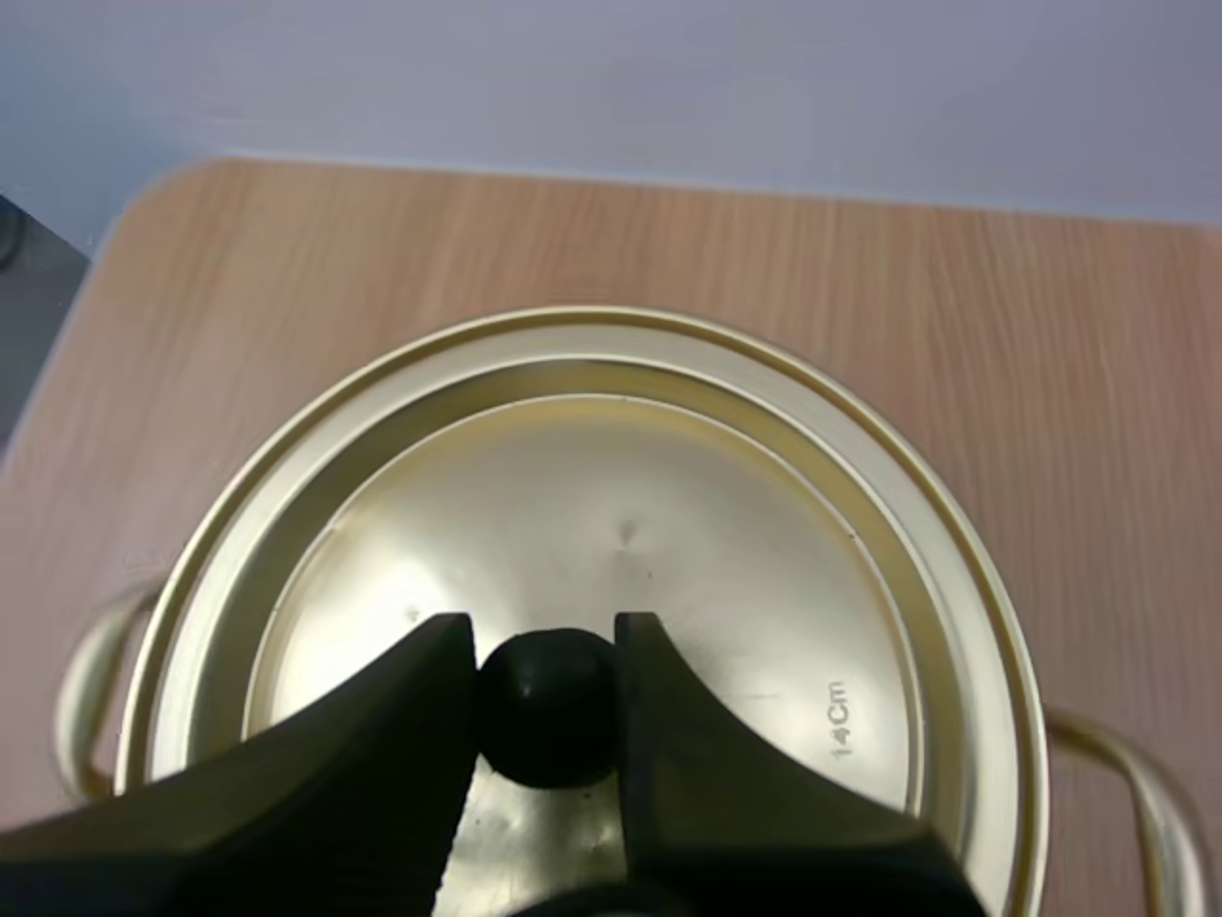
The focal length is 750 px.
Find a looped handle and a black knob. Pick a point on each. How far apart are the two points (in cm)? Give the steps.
Looped handle: pixel (1177, 877), depth ≈ 19.5 cm
Black knob: pixel (545, 688), depth ≈ 11.8 cm
Gap in the image plane ≈ 17.5 cm
Depth gap = 19.5 - 11.8 = 7.7 cm
Total distance = √(gap in the image plane² + depth gap²) = √(17.5² + 7.7²) = 19.1 cm
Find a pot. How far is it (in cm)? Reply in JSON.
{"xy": [548, 467], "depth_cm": 15.4}
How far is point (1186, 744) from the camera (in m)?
0.206
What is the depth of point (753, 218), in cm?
27.9
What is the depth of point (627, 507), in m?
0.150
